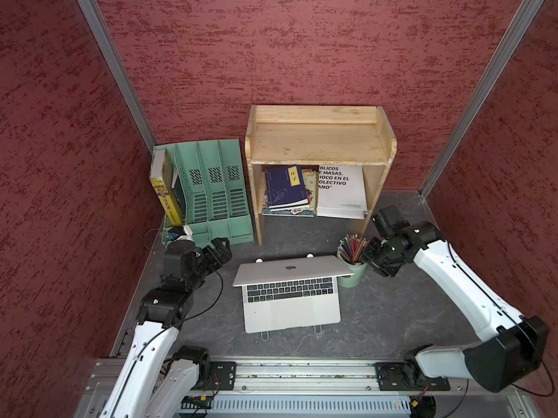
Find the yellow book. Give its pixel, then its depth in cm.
(161, 175), 90.9 cm
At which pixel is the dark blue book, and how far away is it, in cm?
(285, 186), 90.5 cm
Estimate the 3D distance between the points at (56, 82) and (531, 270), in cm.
132.3
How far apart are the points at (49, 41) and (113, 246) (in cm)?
55.9
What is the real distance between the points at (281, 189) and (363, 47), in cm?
50.2
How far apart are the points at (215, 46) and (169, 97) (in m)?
0.262
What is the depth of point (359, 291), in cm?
92.7
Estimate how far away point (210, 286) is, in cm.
93.1
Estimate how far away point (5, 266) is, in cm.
52.2
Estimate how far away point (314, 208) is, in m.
0.861
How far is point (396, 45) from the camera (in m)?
0.796
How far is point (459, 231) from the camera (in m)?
1.017
